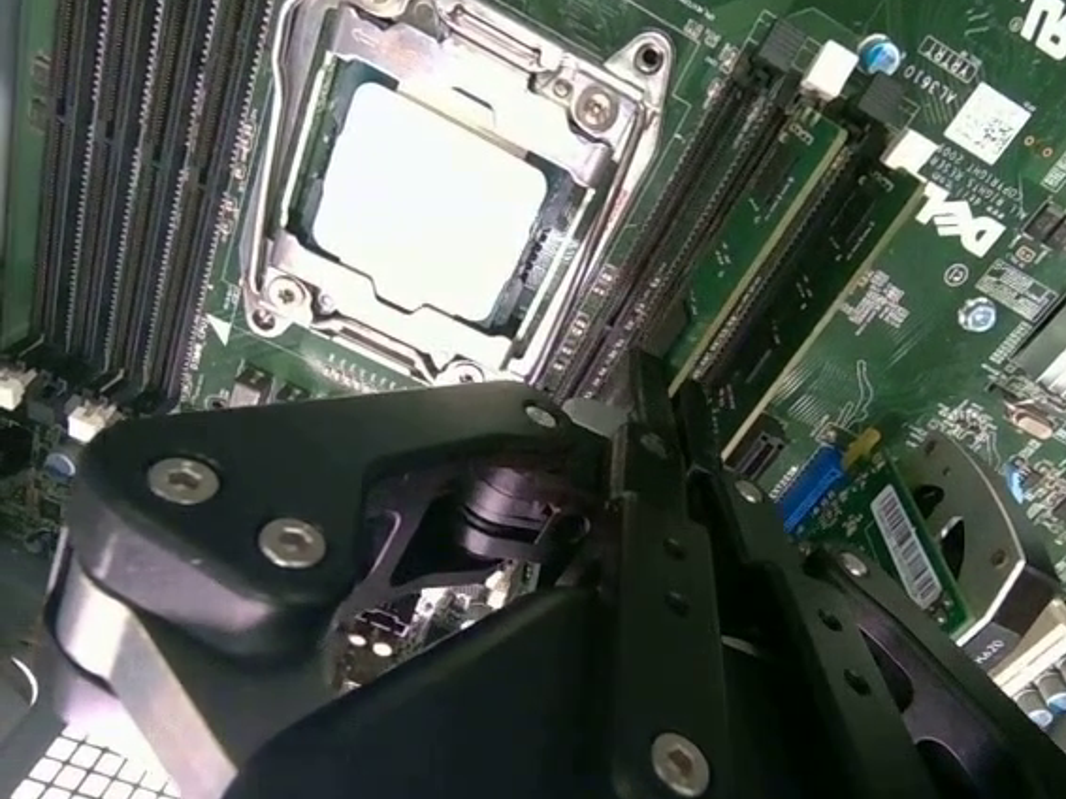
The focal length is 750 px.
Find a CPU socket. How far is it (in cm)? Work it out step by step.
Position in the image: (458, 164)
Edge pixels: (270, 152), (620, 224)
Size in pixels = √((620 − 270)² + (224 − 152)²) = 357 px
Actual size ≈ 7.7 cm
Depth = focal length × actual size ÷ size in pixels = 750 × 7.7 ÷ 357 = 16.2 cm
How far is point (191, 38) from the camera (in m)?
0.149
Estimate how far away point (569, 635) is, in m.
0.081
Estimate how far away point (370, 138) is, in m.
0.153
